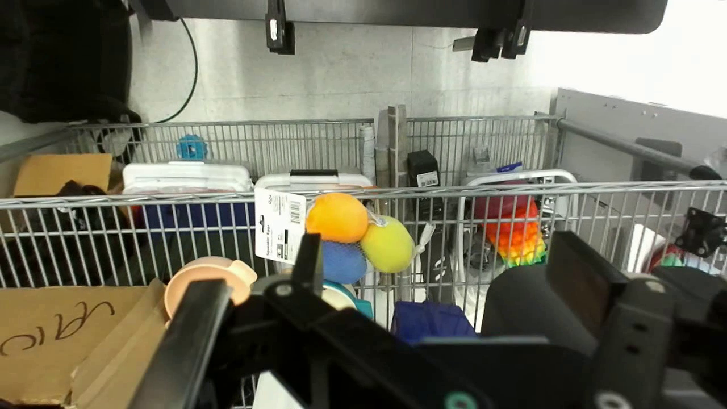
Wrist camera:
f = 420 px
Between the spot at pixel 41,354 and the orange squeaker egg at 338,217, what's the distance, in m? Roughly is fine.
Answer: It's about 0.37 meters.
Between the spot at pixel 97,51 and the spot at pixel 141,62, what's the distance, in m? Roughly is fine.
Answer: It's about 0.22 meters.
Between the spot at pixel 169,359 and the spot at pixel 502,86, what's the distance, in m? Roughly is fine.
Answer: It's about 1.28 meters.
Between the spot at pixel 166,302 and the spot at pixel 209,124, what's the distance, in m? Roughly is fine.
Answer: It's about 0.74 meters.
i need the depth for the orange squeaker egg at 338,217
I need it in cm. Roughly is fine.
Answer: Roughly 53 centimeters.
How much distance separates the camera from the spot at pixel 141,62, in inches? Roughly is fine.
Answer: The spot at pixel 141,62 sits about 45 inches away.
